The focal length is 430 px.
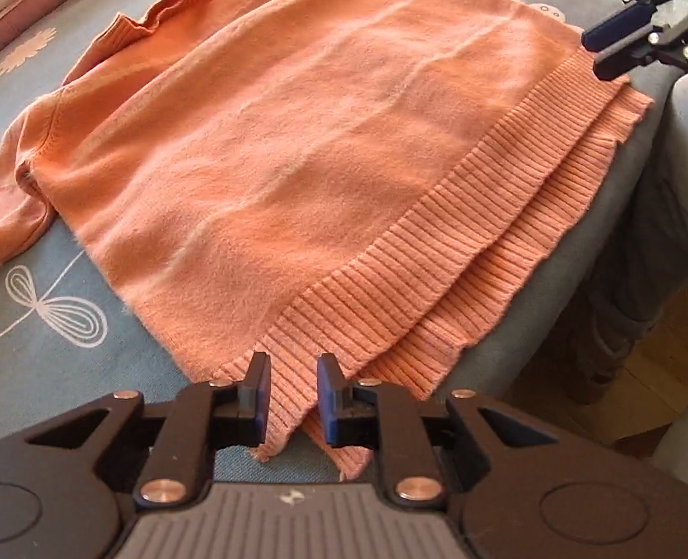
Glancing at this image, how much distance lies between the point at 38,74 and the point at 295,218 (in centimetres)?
53.9

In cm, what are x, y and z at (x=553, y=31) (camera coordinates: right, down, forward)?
(21.0, -23.1, 33.2)

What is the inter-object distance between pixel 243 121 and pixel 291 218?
110mm

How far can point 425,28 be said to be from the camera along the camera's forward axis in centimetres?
35.1

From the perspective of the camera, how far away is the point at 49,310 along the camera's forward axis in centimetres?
27.1

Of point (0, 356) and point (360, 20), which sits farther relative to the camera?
point (360, 20)

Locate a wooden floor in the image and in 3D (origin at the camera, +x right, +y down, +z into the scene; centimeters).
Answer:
(646, 392), at (54.8, 20.4, 62.1)

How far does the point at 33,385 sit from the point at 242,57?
331mm

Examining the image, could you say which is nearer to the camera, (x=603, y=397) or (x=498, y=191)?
(x=498, y=191)

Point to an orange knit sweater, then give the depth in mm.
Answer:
(308, 147), 293 mm

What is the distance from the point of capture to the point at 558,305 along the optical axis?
0.799 ft

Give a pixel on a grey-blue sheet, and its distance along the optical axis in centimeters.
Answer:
(62, 333), 26.1 centimeters

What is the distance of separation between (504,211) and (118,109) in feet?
1.107

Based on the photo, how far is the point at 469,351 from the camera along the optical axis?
0.738 feet

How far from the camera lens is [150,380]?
240mm

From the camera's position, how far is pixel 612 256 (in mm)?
455

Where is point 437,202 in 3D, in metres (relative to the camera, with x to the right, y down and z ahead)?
(0.059, -0.047, 0.264)

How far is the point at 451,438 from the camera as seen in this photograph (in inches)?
3.42

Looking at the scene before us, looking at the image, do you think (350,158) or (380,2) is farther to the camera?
(380,2)

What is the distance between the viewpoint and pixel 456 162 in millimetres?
275
